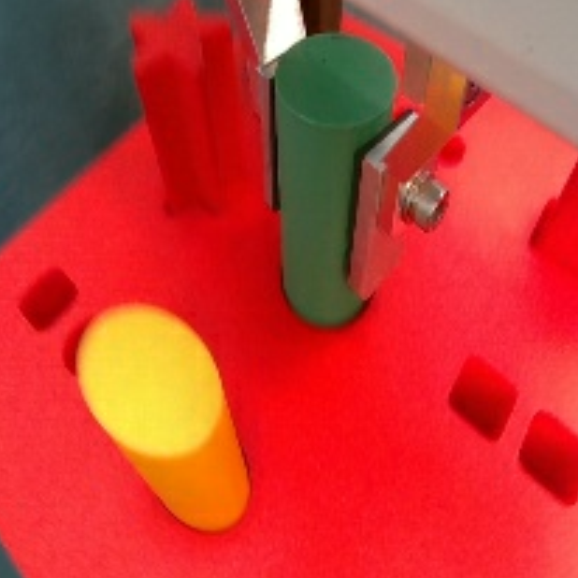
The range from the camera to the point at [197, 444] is 0.09 m.
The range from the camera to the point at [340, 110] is 0.11 m.
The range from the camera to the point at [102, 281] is 0.17 m.
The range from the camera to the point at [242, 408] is 0.14 m.
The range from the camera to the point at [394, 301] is 0.16 m.
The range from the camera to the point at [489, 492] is 0.13 m.
